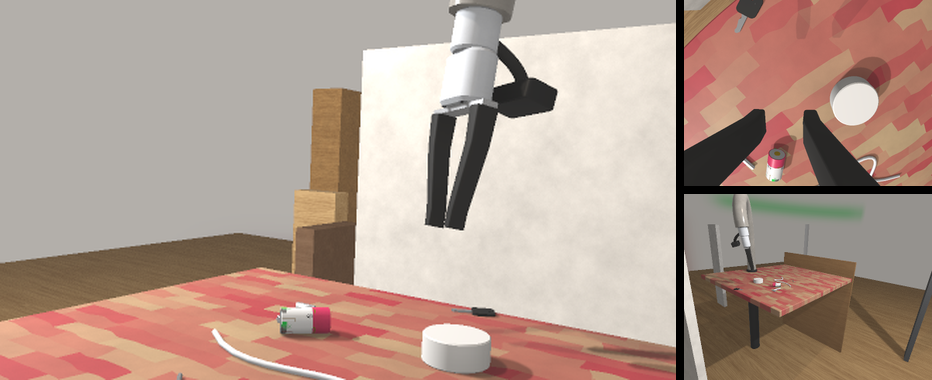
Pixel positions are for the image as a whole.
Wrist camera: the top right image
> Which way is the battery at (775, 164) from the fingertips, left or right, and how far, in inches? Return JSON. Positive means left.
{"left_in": 1.3}
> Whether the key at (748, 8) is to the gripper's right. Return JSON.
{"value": false}
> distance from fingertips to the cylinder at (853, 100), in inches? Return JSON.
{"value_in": 4.7}
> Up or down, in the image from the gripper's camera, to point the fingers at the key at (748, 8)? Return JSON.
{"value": "up"}
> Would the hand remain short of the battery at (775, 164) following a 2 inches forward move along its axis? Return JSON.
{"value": true}
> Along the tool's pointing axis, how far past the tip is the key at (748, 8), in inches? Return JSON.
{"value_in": 3.4}
